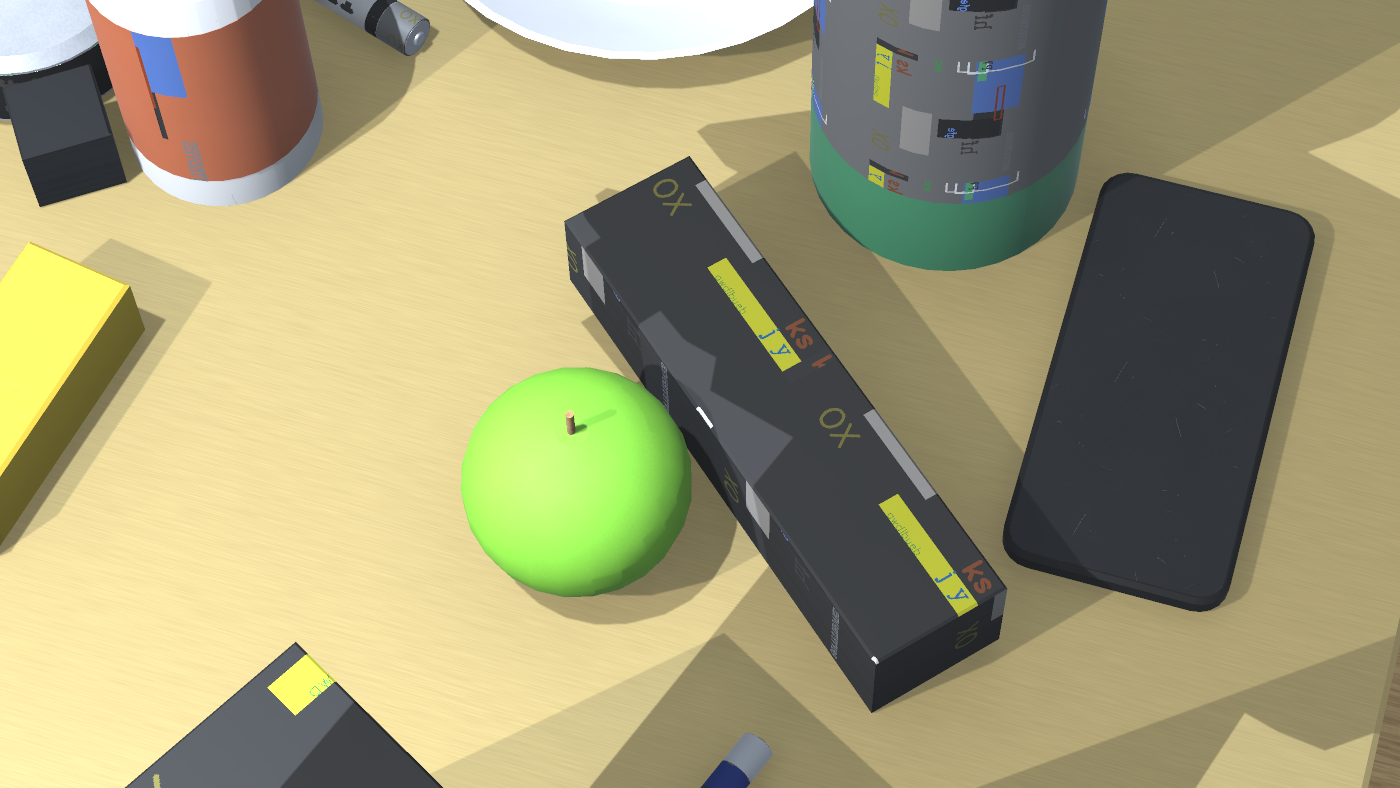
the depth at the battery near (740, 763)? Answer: 35 inches
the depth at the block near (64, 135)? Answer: 39 inches
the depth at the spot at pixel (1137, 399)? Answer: 37 inches
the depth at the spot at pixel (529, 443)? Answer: 35 inches
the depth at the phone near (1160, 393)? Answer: 37 inches
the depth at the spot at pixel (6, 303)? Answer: 37 inches
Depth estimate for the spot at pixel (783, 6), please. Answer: 40 inches
